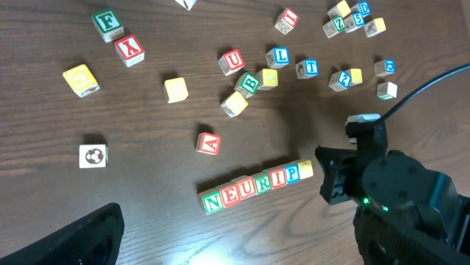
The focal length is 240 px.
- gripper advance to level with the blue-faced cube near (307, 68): 0.397 metres
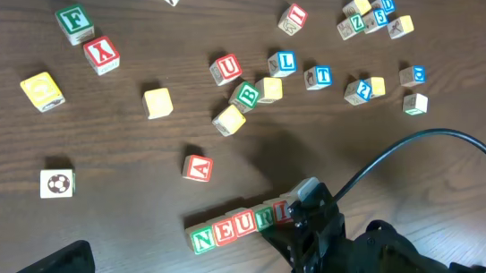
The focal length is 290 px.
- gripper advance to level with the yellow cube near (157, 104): 0.285 metres
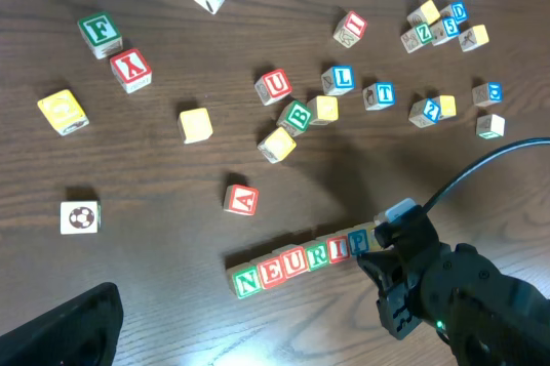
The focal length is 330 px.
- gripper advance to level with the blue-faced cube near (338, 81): 0.381 metres
